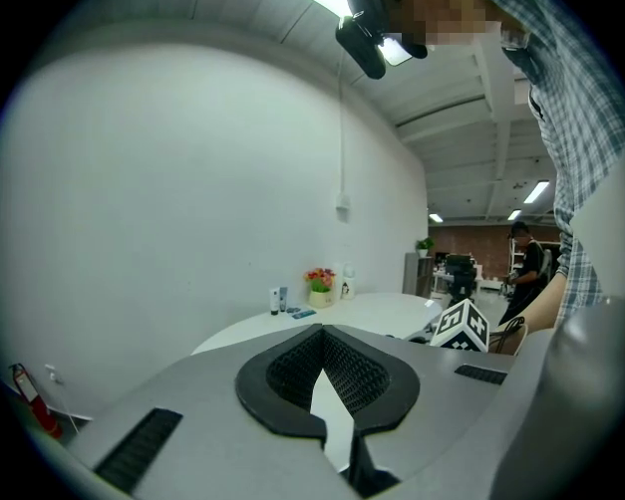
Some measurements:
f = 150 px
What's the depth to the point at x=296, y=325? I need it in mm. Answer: I'd estimate 551 mm.
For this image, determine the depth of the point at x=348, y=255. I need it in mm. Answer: The point at x=348, y=255 sits about 979 mm away.
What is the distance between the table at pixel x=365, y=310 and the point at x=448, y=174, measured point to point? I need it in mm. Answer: It comes to 3668 mm.
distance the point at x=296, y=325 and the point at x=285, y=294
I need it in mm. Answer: Around 152 mm.
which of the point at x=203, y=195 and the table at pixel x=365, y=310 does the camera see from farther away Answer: The more distant is the table at pixel x=365, y=310.
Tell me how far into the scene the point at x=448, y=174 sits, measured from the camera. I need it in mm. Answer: Depth: 2354 mm.
